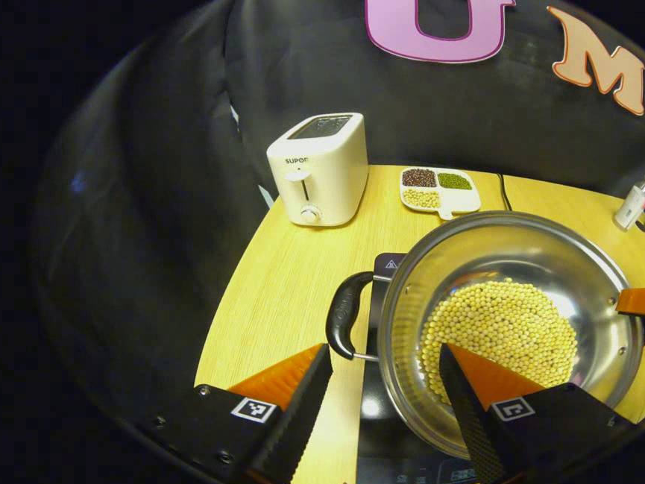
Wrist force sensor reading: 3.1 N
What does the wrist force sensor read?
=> It reads 3.1 N.
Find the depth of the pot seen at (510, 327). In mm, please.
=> 164 mm.
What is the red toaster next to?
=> The toaster is white, not red.
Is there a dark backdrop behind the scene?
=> Yes, there is.
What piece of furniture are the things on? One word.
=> Table
